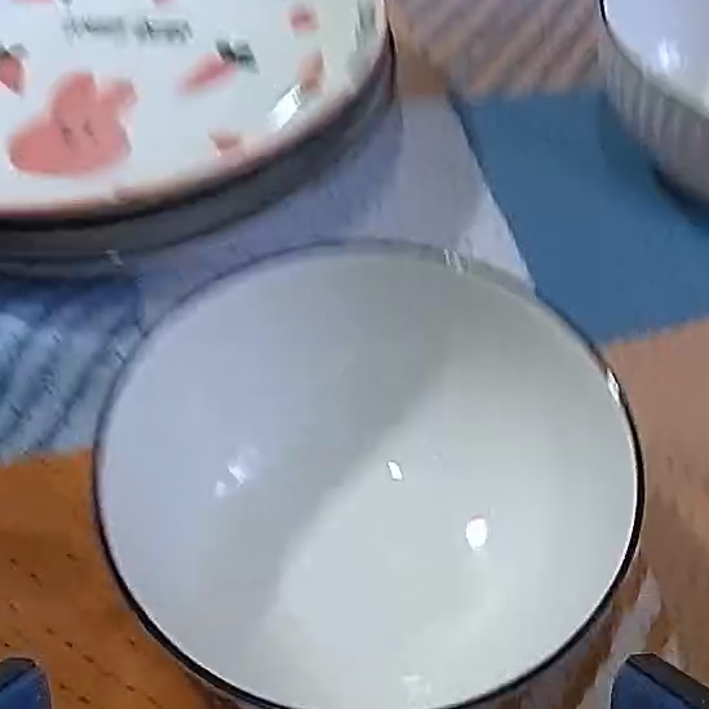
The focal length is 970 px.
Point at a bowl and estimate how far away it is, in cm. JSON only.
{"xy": [373, 469], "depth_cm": 26.3}
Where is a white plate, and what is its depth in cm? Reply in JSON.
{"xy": [107, 54], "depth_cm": 33.8}
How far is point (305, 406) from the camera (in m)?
0.254
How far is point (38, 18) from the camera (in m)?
0.352
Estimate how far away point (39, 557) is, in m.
0.262
